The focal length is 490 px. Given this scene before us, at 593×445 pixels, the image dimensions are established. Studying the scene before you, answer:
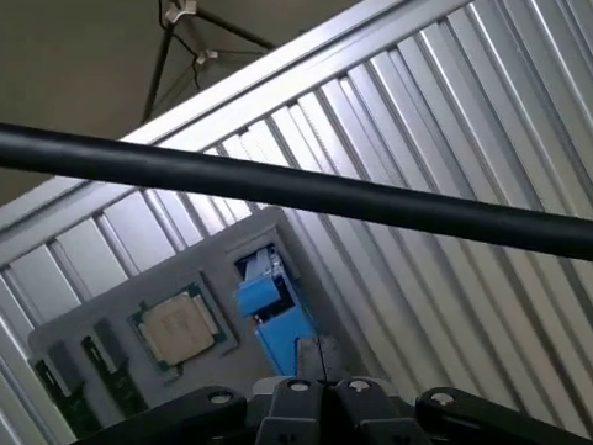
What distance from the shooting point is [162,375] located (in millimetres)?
339

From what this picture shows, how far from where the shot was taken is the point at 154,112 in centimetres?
108.5

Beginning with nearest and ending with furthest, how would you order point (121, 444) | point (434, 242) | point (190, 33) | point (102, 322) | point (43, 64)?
point (121, 444)
point (102, 322)
point (434, 242)
point (190, 33)
point (43, 64)

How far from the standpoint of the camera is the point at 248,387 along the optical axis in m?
0.348

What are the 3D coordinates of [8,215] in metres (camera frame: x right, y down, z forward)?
(-0.205, -0.005, 0.337)

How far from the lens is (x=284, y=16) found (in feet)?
3.887

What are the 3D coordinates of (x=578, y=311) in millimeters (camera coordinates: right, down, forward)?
(211, 66, 366)

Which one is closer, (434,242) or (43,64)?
(434,242)

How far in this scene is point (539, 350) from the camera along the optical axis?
0.367 meters

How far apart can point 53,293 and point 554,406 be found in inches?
15.04

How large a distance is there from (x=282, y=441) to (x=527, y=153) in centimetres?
32.9

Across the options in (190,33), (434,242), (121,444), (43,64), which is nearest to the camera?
(121,444)

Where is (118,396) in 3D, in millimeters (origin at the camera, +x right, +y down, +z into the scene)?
(-124, 121, 331)

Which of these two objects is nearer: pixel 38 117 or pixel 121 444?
pixel 121 444

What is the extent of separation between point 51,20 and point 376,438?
52.36 inches

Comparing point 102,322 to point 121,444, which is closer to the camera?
point 121,444

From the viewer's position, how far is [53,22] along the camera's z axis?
1.147 m

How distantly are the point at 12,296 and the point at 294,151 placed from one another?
228 mm

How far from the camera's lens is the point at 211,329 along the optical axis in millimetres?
331

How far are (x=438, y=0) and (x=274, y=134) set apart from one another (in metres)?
0.150

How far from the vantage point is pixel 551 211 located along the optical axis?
1.175 feet

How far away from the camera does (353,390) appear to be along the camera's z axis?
0.374 ft

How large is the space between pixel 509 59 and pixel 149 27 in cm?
101.8
